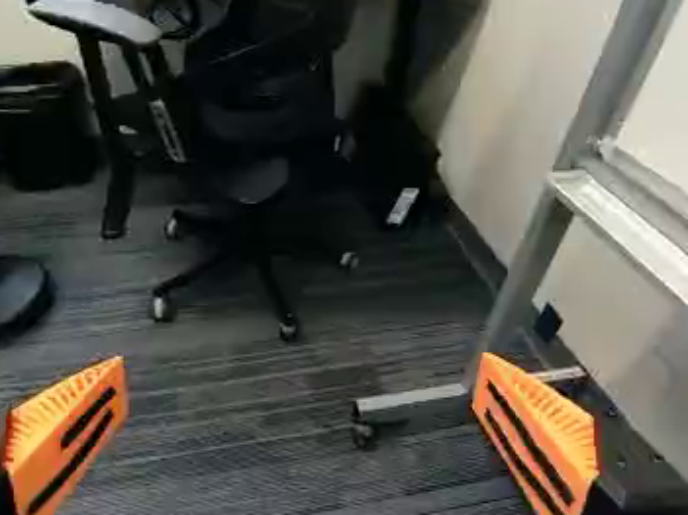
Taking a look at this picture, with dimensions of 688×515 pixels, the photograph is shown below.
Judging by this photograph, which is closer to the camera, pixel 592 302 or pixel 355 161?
pixel 592 302

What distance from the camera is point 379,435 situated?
108.2cm

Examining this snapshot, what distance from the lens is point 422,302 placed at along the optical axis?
4.699 feet

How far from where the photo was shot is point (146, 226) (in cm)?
158.6

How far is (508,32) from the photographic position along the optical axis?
134.9cm

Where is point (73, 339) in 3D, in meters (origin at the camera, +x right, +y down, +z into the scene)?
(-0.733, 0.223, 1.184)

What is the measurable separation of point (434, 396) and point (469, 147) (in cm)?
87.5

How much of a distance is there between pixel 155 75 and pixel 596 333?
1.086 meters

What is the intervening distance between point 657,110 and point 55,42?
1.821 m

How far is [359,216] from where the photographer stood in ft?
5.745

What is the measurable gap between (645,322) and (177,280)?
111.5cm

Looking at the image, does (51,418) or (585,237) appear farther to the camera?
(585,237)

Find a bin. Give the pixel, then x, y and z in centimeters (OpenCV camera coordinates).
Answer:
(32, 126), at (-109.5, -46.4, 152.7)

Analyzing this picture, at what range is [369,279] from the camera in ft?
4.895

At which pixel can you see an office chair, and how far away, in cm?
(273, 67), 90.2 cm

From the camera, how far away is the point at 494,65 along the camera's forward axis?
1.421 metres

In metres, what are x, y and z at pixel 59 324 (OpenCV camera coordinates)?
(-0.796, 0.186, 1.219)

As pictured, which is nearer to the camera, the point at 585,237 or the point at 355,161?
the point at 585,237

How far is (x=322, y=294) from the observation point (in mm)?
1416
